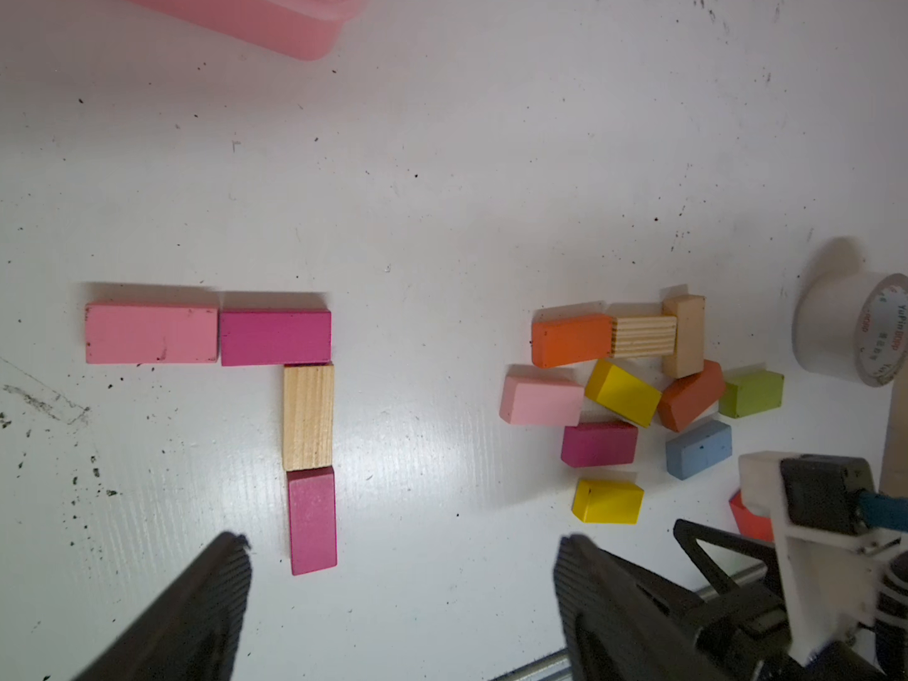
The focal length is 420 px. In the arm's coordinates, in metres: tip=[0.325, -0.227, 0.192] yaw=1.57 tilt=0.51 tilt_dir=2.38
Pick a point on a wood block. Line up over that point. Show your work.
Wood block: pixel (309, 382)
Going straight down, the gripper lands at: (307, 379)
Error right in the picture ≈ 0.001 m
Error up in the picture ≈ -0.002 m
Picture right, in the arm's axes = (cos(yaw), sin(yaw)) = (cos(1.57), sin(1.57)) = (0.001, 1.000)
Picture up, in the arm's axes = (-sin(yaw), cos(yaw)) = (-1.000, 0.001)
Move = error right × picture right + error up × picture up = 0.001 × (0.001, 1.000) + (-0.002) × (-1.000, 0.001) = (0.002, 0.001) m
New position = tip + move = (0.325, -0.227) + (0.002, 0.001) = (0.327, -0.226) m
Length of the move = √(0.002² + 0.001²) = 0.002 m
Lined up before moving (within 0.02 m)? 0.002 < 0.02, so yes
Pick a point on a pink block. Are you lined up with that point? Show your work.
Pink block: pixel (133, 335)
Going straight down, the gripper lands at: (307, 379)
Error right in the picture ≈ -0.086 m
Error up in the picture ≈ 0.029 m
Picture right, in the arm's axes = (cos(yaw), sin(yaw)) = (cos(1.57), sin(1.57)) = (0.001, 1.000)
Picture up, in the arm's axes = (-sin(yaw), cos(yaw)) = (-1.000, 0.001)
Move = error right × picture right + error up × picture up = -0.086 × (0.001, 1.000) + 0.029 × (-1.000, 0.001) = (-0.029, -0.086) m
New position = tip + move = (0.325, -0.227) + (-0.029, -0.086) = (0.296, -0.313) m
Length of the move = √((-0.029)² + (-0.086)²) = 0.091 m
Lined up (within 0.02 m)? 0.091 ≥ 0.02, so no
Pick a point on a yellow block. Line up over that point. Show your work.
Yellow block: pixel (618, 390)
Going straight down, the gripper lands at: (307, 379)
Error right in the picture ≈ 0.230 m
Error up in the picture ≈ -0.026 m
Picture right, in the arm's axes = (cos(yaw), sin(yaw)) = (cos(1.57), sin(1.57)) = (0.001, 1.000)
Picture up, in the arm's axes = (-sin(yaw), cos(yaw)) = (-1.000, 0.001)
Move = error right × picture right + error up × picture up = 0.230 × (0.001, 1.000) + (-0.026) × (-1.000, 0.001) = (0.026, 0.230) m
New position = tip + move = (0.325, -0.227) + (0.026, 0.230) = (0.351, 0.003) m
Length of the move = √(0.026² + 0.230²) = 0.231 m
Lined up before moving (within 0.02 m)? 0.231 ≥ 0.02, so no
